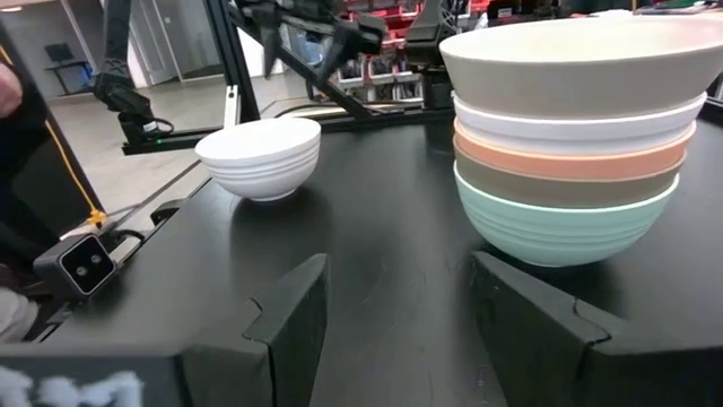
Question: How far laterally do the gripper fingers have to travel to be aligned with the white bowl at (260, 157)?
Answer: Left: 0.119 m

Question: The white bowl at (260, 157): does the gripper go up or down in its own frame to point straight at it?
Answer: Down

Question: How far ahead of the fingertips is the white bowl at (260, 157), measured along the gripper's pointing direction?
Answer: 0.282 m

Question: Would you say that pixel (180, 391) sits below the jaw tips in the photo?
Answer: Yes

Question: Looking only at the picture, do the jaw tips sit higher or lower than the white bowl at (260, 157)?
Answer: Lower

